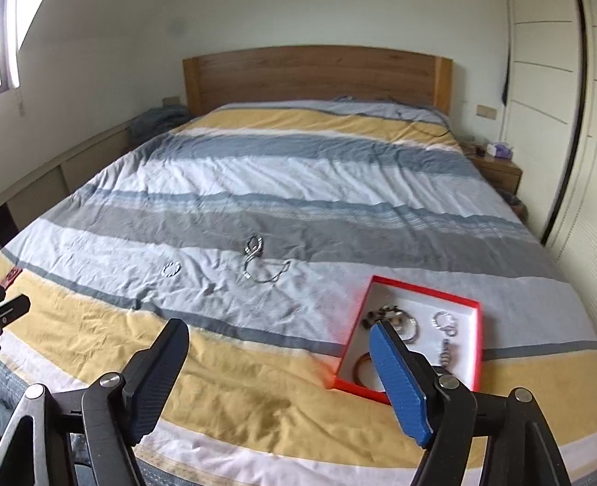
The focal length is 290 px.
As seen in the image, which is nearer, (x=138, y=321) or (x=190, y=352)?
(x=190, y=352)

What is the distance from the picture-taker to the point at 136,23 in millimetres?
1472

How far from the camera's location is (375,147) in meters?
1.191

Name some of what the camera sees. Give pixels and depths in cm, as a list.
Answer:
- red-rimmed tray (474, 339): 37.9 cm

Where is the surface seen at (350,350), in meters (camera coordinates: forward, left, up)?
(0.398, -0.079, -0.158)

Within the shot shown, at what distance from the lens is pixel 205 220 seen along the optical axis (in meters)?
0.696

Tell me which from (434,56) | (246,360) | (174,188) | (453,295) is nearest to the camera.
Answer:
(246,360)

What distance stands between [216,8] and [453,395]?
7.374 feet

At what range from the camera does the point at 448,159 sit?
3.642ft

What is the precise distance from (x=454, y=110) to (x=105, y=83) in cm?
245.1

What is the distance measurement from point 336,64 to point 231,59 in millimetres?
715

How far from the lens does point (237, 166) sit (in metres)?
0.999

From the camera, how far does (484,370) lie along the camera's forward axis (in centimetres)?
34.1

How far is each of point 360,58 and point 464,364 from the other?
1782 mm

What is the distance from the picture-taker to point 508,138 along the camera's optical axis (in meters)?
1.524

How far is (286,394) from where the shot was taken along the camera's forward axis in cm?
34.4

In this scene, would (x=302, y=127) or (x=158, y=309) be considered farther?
(x=302, y=127)

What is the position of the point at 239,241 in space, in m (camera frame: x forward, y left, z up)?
(0.614, 0.130, 0.003)
